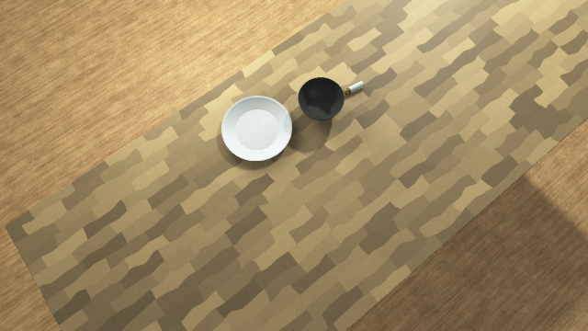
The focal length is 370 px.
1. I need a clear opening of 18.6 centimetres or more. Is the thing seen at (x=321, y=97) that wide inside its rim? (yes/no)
no
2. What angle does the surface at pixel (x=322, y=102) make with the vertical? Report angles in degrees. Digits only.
90
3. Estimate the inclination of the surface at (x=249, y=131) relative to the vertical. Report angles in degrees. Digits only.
90
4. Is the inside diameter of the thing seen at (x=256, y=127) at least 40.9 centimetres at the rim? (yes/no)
no
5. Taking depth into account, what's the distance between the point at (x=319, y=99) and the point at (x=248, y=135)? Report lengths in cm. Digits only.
23.2
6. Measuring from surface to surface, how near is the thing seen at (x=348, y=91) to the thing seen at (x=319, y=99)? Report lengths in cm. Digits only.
2.8
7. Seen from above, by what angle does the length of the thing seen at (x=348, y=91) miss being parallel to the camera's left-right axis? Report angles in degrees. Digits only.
29
